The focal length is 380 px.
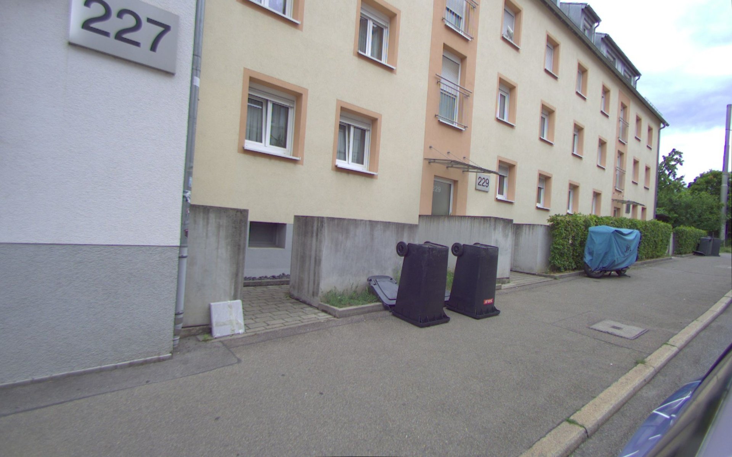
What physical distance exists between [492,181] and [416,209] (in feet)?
12.6

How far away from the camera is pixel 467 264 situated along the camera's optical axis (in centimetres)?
563

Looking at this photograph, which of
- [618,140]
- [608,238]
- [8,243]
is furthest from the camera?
[618,140]

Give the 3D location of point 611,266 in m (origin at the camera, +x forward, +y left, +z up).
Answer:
(9.89, -6.55, -1.07)

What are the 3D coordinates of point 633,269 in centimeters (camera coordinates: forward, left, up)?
(1205, -867, -139)

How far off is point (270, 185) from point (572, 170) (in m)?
14.4

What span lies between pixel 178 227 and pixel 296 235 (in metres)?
2.52

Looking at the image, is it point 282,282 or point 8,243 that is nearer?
point 8,243

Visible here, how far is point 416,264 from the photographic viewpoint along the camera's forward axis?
500cm

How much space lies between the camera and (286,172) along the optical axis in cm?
755

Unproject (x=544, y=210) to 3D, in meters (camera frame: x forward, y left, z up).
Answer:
(14.94, -7.26, 0.52)

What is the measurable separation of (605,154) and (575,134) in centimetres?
324

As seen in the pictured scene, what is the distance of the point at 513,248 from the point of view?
831cm

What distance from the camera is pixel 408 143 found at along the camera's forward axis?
384 inches

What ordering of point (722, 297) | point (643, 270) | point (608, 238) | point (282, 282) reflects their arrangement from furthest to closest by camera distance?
point (643, 270)
point (608, 238)
point (722, 297)
point (282, 282)

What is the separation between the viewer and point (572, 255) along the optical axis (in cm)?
1029

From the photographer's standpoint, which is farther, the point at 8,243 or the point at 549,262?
the point at 549,262

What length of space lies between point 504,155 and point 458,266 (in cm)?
831

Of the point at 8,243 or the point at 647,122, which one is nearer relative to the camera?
the point at 8,243

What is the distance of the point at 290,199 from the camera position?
300 inches

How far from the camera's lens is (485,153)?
39.7ft

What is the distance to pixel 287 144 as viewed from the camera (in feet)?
25.8

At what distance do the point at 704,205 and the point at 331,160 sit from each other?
1301 inches
